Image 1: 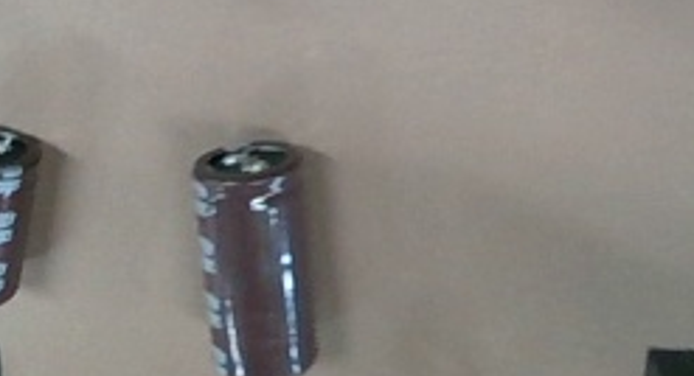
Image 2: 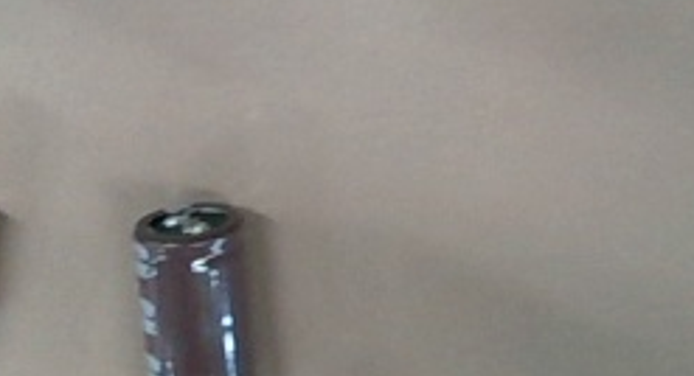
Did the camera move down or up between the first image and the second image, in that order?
up
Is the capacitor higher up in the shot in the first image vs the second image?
yes
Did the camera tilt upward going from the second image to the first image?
no
